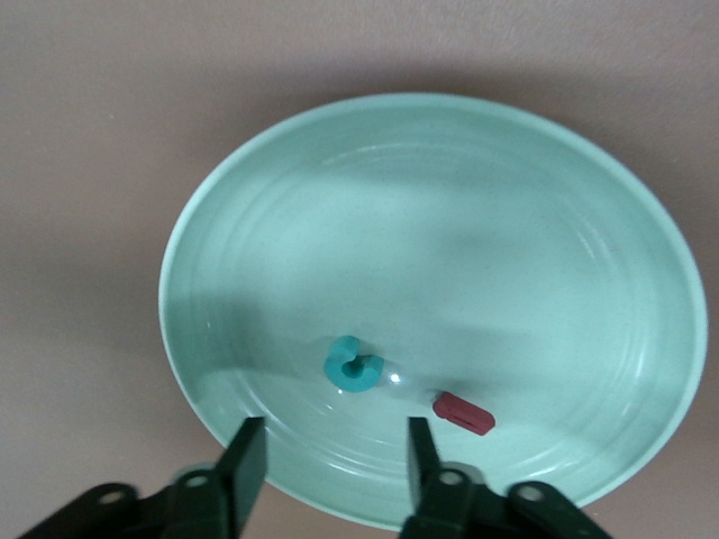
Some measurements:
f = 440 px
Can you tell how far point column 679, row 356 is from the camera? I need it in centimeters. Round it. 15 cm
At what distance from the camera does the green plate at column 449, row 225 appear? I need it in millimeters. 159 mm
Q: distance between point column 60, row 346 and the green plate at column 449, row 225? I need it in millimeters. 209 mm
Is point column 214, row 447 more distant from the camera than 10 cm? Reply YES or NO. YES
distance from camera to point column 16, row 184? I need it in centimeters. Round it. 18 cm
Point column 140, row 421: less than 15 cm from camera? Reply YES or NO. NO
